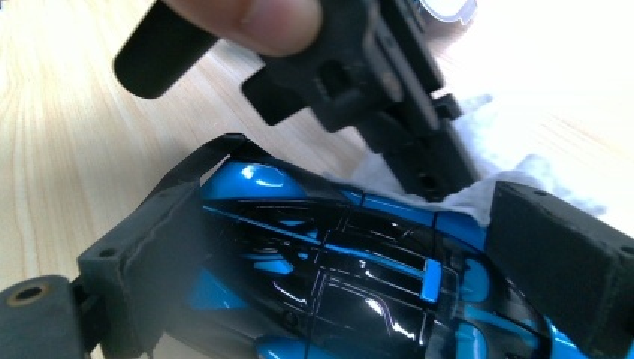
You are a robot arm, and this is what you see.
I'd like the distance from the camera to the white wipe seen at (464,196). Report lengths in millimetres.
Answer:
Maybe 100 millimetres.
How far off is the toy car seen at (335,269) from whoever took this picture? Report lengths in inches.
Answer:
I'd say 3.3 inches.
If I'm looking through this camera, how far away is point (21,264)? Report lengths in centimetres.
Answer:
About 12.9 centimetres from the camera.
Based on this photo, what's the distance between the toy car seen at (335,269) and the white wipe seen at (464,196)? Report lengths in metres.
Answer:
Approximately 0.047 metres.
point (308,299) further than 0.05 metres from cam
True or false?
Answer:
true
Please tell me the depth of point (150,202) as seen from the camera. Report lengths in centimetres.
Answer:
I'd say 7.4 centimetres.
